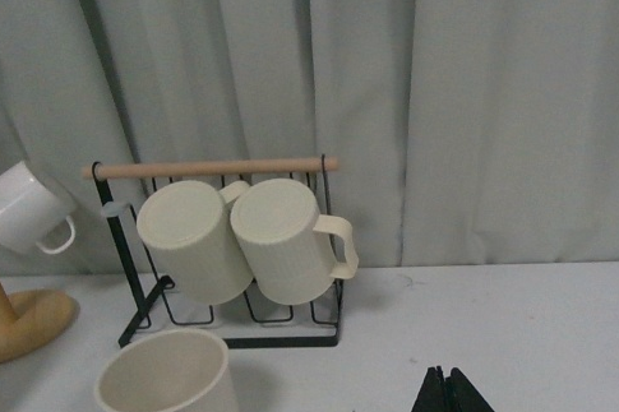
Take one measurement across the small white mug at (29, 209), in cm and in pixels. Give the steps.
True size ≈ 7.7 cm
Endpoints: (2, 246), (51, 180)
Size in the image = sqrt((51 - 2)^2 + (246 - 180)^2) = 82 px
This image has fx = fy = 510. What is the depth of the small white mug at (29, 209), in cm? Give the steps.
Distance from the camera = focal length * true size / size in the image = 510 * 7.7 / 82 = 47.9 cm
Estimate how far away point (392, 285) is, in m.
0.610
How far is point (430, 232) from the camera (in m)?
0.600
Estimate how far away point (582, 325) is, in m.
0.536
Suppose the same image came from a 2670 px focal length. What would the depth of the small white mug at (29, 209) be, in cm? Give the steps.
Distance from the camera = focal length * true size / size in the image = 2670 * 7.7 / 82 = 250.7 cm
